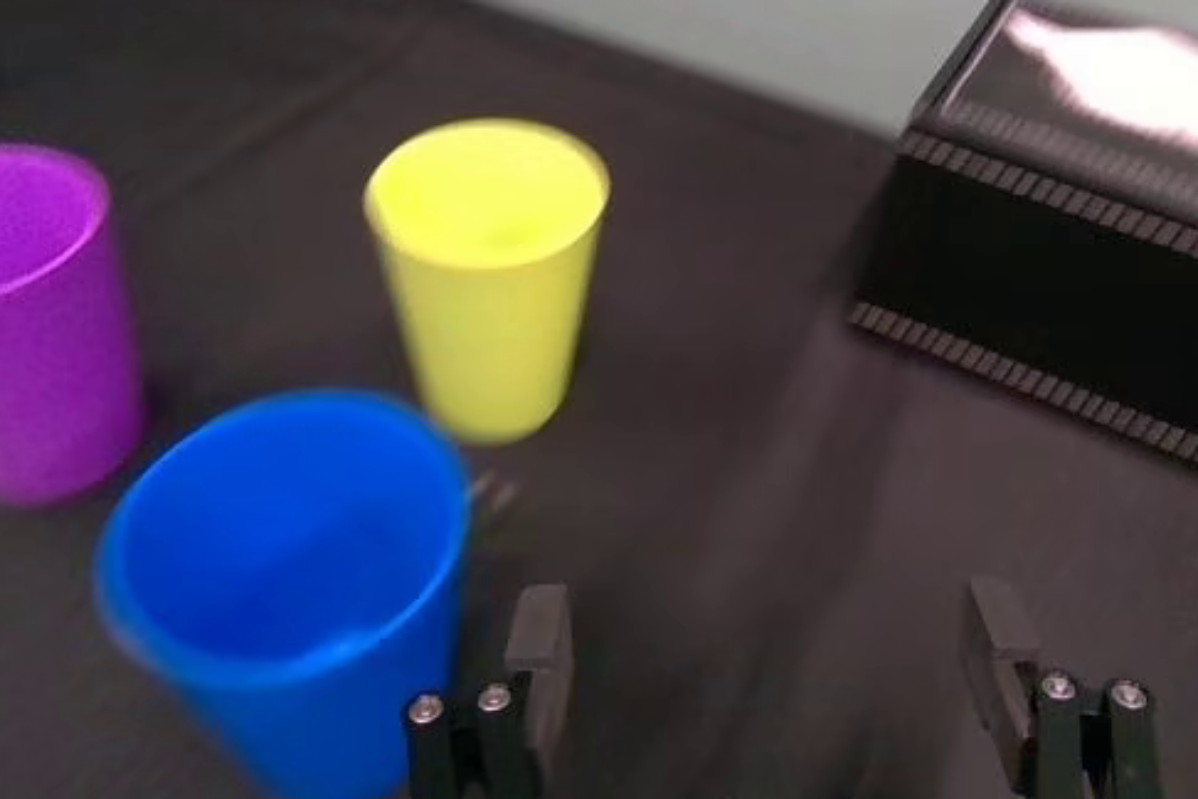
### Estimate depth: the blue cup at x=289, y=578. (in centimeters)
About 23.0 centimeters.

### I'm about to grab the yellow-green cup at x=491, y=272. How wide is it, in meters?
About 0.061 meters.

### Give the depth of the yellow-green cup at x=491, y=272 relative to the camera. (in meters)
About 0.249 meters.

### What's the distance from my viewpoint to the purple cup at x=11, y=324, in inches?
About 8.8 inches.

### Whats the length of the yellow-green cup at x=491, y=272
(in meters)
About 0.095 meters.

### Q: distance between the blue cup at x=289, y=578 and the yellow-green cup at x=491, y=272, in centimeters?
About 8.8 centimeters.

